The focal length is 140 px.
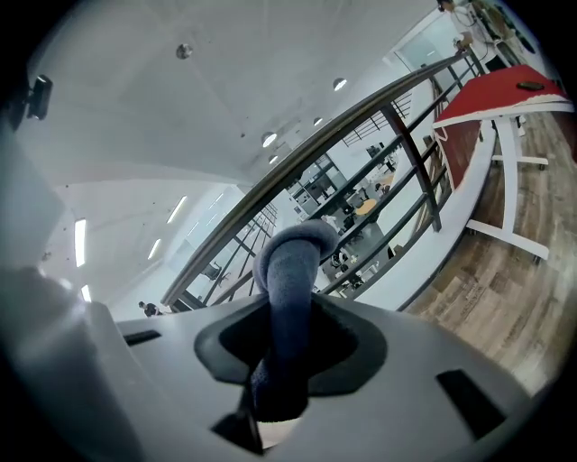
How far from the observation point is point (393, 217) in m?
2.31

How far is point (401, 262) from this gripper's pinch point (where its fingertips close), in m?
0.97

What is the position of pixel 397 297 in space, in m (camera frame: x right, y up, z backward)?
(0.705, -0.456, -0.683)

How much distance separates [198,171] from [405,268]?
317.7 cm

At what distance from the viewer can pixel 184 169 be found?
1.77 meters

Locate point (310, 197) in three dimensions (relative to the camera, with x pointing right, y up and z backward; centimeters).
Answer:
(153.7, 202.7, -908.5)

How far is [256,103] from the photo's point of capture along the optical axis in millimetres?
3278

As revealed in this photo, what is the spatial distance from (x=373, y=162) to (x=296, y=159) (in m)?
0.37

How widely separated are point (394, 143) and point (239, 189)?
541.6 centimetres

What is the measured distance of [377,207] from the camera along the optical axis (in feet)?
2.03

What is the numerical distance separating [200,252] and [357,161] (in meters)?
10.19

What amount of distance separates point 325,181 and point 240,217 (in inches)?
364.67

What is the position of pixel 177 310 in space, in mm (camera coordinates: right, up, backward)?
(-736, -559, -670)

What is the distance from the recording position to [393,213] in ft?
7.49

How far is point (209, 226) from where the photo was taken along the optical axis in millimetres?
5493

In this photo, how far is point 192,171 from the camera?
2.03 meters

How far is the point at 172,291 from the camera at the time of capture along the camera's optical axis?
0.61 m

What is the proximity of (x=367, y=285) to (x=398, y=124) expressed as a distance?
953mm

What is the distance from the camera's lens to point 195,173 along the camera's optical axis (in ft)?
7.05
